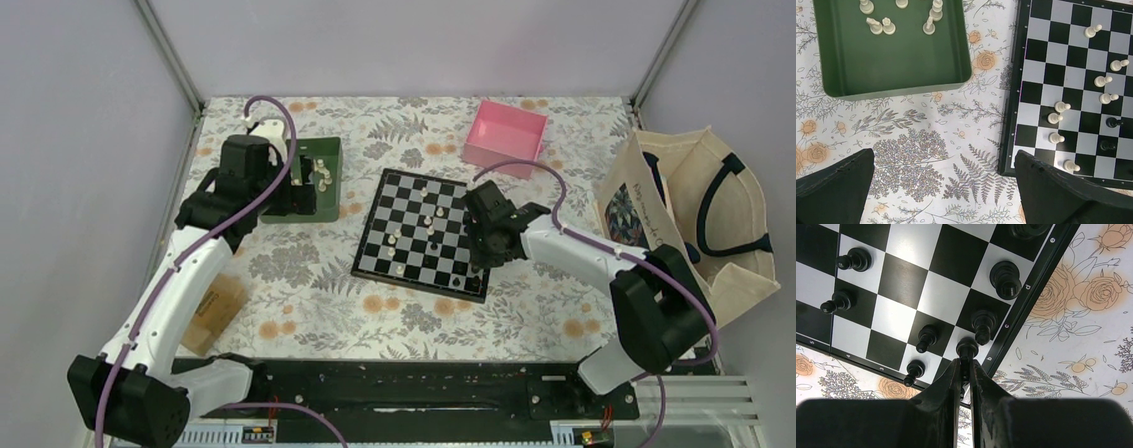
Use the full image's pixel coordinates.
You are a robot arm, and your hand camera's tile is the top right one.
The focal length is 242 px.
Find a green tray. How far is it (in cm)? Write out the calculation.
Position in the image: (840, 65)
Edge pixels: (817, 38), (964, 21)
Size in pixels = sqrt((964 - 817)^2 + (38 - 21)^2) = 148 px
Physical size: about 19.0 cm
Depth = focal length * physical size / size in pixels = 242 * 19.0 / 148 = 31.1 cm
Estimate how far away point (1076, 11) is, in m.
0.358
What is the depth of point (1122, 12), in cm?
36.4
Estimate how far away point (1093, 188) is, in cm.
8.7
